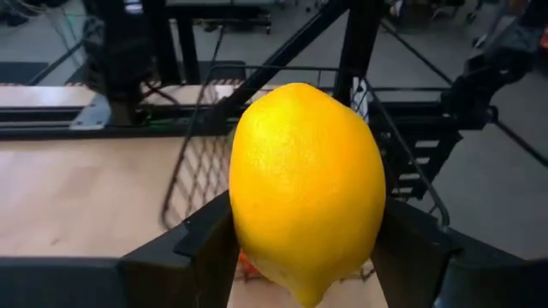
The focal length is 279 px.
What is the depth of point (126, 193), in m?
0.379
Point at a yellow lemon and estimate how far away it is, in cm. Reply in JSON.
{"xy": [306, 189], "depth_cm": 7.0}
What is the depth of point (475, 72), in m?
0.465
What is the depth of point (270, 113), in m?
0.081
